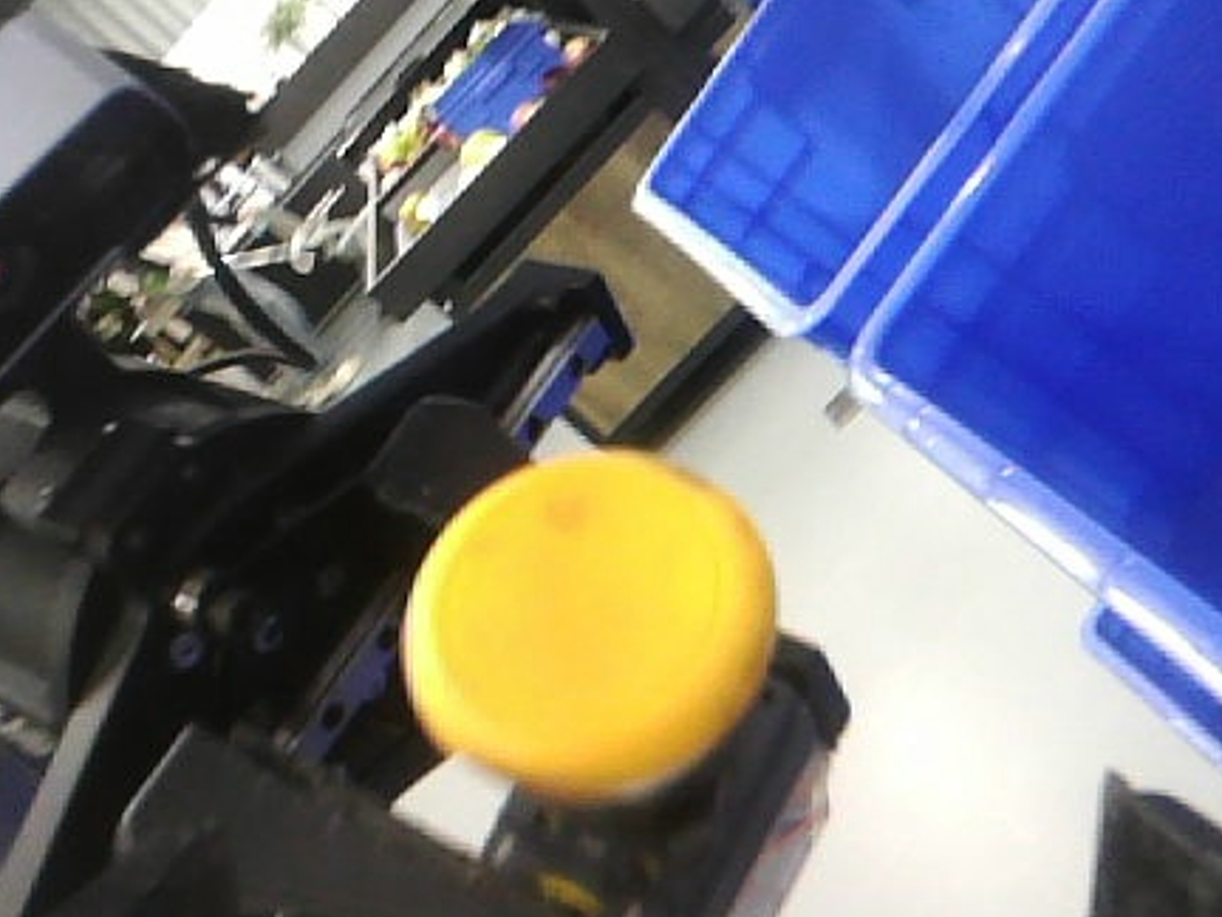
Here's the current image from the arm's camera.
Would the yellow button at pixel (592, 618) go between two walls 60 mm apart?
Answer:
yes
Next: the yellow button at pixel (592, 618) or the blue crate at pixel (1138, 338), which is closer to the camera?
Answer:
the yellow button
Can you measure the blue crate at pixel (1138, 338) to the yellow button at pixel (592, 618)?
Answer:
465 mm
